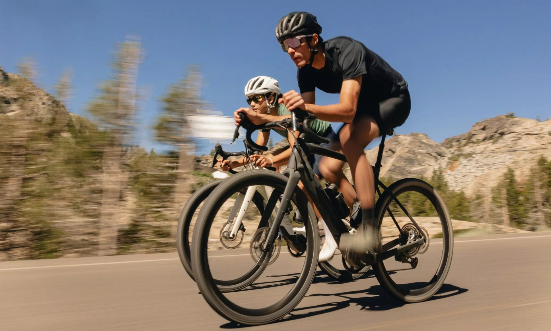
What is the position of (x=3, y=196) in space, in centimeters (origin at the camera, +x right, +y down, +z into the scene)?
(-359, 41, 664)

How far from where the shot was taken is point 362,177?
323 centimetres

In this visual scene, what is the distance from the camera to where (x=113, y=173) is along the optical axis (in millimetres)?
7820

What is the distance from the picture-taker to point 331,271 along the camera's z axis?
13.3ft

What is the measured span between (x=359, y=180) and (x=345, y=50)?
2.71 feet

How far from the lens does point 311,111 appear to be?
2.80m

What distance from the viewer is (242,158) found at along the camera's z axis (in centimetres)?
359

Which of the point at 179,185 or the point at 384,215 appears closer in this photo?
the point at 384,215

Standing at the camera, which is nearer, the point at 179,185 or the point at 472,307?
the point at 472,307

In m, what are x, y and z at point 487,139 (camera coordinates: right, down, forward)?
(28.10, -3.49, 66.33)

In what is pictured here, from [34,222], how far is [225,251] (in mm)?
4809

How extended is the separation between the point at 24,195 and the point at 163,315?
4734 millimetres

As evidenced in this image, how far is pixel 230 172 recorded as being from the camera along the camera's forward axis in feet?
13.1

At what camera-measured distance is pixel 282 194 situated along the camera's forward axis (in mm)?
2869

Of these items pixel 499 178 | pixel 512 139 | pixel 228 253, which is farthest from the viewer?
pixel 512 139

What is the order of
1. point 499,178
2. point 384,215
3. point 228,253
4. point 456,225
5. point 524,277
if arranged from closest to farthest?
point 228,253 < point 384,215 < point 524,277 < point 456,225 < point 499,178

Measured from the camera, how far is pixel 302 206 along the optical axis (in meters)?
2.93

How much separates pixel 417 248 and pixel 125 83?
20.0ft

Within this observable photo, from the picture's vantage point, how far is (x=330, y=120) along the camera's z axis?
287 centimetres

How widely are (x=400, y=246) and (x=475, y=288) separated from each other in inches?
30.8

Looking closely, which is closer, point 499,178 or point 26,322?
point 26,322

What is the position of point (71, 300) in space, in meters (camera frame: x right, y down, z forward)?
(-1.36, 0.90, 3.35)

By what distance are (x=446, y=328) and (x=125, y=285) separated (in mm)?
2352
